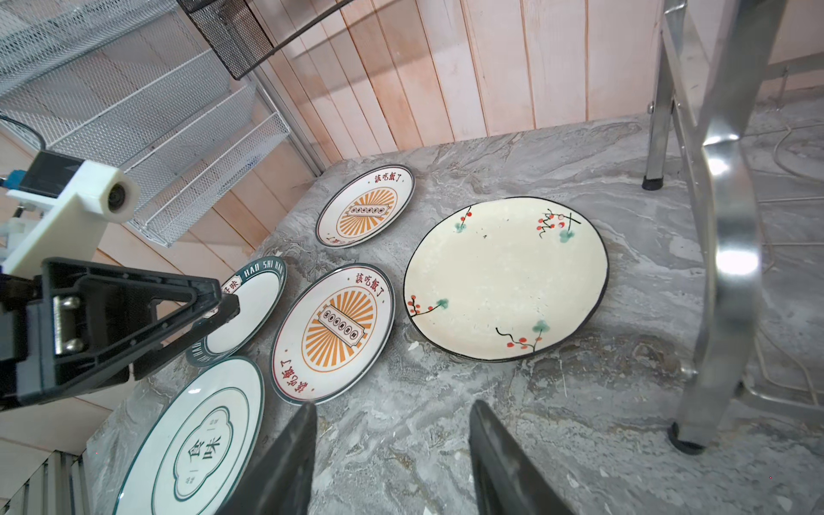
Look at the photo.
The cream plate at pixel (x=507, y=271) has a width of 8 inches.
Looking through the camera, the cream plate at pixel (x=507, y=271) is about 12 inches away.
